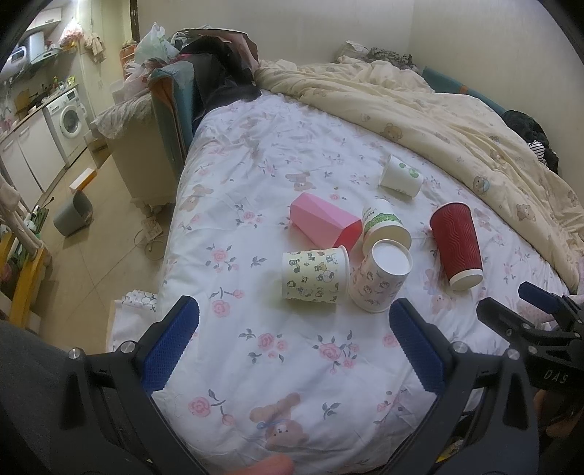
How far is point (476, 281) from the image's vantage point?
0.838 feet

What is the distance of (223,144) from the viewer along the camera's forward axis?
1.591ft

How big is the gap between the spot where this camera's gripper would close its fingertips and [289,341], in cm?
12.8

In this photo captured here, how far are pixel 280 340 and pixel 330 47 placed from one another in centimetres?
175.0

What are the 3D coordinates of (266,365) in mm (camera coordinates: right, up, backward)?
(-28, -135, -204)

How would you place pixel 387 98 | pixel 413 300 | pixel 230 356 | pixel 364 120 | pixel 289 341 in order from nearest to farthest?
pixel 230 356
pixel 289 341
pixel 413 300
pixel 364 120
pixel 387 98

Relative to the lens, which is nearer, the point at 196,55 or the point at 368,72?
the point at 196,55

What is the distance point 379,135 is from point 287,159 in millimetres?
317

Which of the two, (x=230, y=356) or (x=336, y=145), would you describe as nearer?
(x=230, y=356)

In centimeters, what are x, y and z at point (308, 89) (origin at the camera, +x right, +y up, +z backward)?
(5.5, 52.2, -69.1)

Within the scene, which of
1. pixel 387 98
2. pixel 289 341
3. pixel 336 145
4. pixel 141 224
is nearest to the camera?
pixel 289 341

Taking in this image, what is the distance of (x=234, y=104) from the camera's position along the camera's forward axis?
0.645 meters

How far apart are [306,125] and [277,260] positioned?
0.446 m

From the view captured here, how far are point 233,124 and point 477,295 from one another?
2.205ft

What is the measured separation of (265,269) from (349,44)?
1716mm

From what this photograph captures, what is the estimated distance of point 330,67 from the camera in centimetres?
103.3

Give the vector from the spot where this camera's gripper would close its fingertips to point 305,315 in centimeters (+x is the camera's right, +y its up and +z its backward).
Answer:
(1.4, -6.1, -12.2)

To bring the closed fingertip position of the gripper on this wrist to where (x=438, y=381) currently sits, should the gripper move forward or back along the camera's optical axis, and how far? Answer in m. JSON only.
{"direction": "back", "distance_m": 0.076}

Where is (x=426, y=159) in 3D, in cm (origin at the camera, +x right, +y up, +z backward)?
(36.3, 20.6, -51.4)

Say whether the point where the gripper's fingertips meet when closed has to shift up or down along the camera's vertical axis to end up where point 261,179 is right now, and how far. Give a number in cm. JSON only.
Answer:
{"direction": "up", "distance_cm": 13.7}

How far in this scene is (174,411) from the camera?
14.4 cm

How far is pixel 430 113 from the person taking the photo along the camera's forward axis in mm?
685

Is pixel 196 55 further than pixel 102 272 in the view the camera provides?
No

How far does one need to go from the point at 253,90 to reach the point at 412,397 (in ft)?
3.447

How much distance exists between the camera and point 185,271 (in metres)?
0.260

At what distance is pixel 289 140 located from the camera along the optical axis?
1.708 ft

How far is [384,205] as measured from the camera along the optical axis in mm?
316
